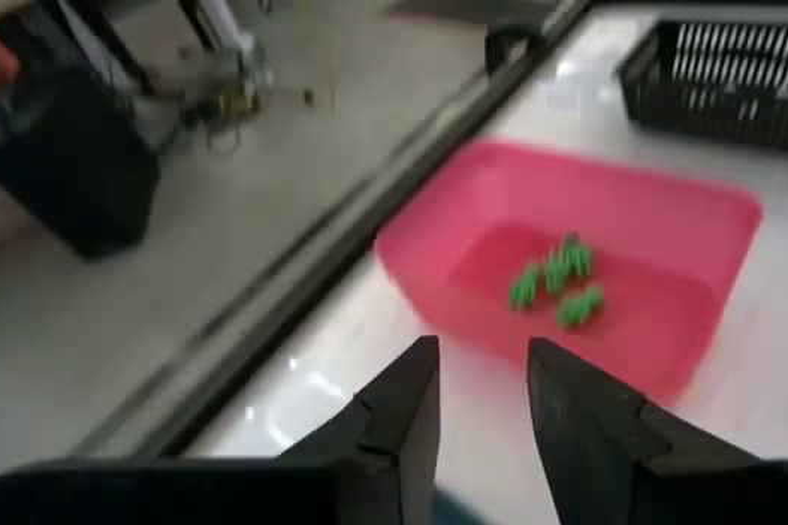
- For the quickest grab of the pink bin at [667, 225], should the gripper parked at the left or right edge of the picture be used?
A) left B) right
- B)
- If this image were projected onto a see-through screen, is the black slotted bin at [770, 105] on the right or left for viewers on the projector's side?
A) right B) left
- A)
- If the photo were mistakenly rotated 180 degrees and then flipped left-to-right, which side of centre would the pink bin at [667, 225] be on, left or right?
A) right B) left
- A)
